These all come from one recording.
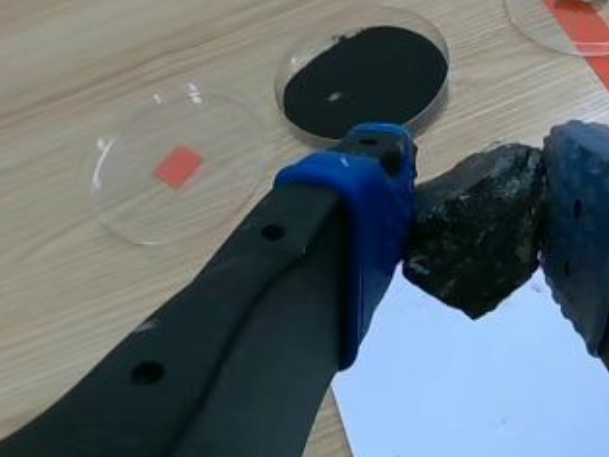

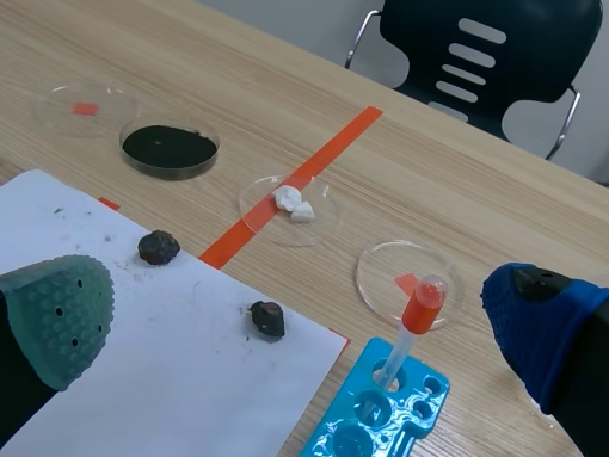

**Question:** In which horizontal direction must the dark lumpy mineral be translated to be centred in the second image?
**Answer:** right

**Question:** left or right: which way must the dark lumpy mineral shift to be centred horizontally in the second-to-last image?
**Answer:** left

